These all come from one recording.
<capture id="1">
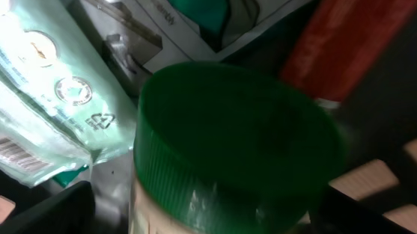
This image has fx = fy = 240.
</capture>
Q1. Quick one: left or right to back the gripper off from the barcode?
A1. right

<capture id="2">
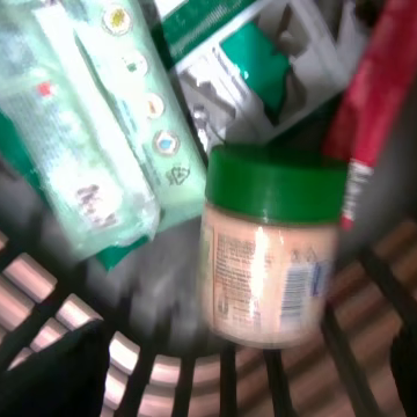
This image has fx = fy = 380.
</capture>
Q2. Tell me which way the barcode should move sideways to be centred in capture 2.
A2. left

